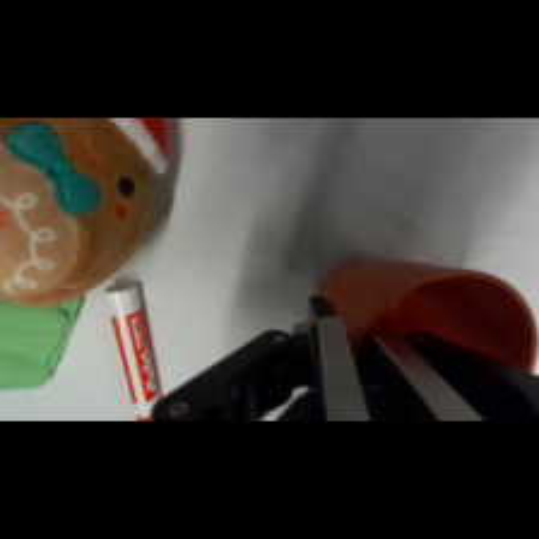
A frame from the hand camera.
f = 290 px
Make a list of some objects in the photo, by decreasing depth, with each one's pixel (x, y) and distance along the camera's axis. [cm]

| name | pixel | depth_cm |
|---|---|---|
| green cloth | [32, 340] | 17.7 |
| red and white marker | [126, 301] | 17.4 |
| gingerbread plush toy | [75, 193] | 10.9 |

